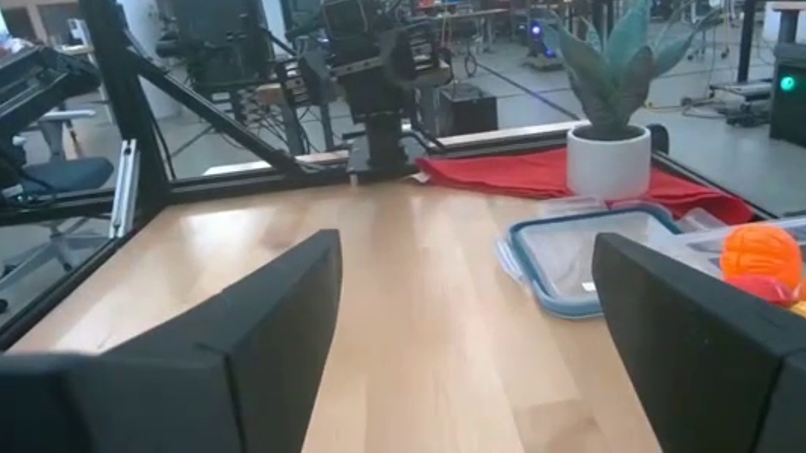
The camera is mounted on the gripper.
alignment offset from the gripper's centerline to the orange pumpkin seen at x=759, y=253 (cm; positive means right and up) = [+20.1, -9.9]
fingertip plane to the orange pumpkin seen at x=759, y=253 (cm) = 18.1
